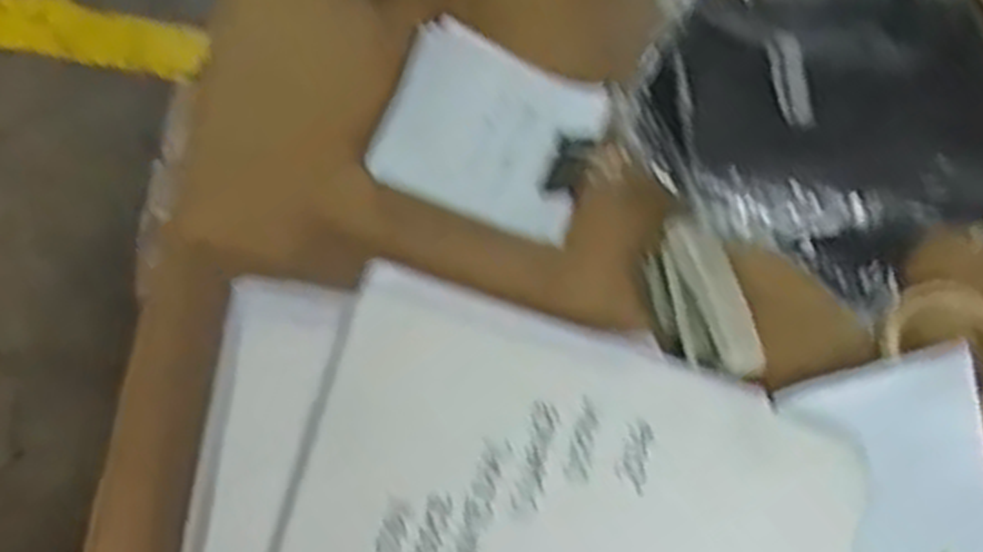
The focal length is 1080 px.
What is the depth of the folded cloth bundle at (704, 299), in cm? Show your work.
Edge pixels: (673, 215), (742, 381)
True span ≈ 12.2 cm
Span in the image = √((742 - 673)² + (381 - 215)²) = 180 px
Distance = focal length × true span / span in the image = 1080 × 12.2 / 180 = 73.2 cm
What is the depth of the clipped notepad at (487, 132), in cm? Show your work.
Edge pixels: (371, 135), (572, 215)
True span ≈ 15.3 cm
Span in the image = √((572 - 371)² + (215 - 135)²) = 216 px
Distance = focal length × true span / span in the image = 1080 × 15.3 / 216 = 76.5 cm
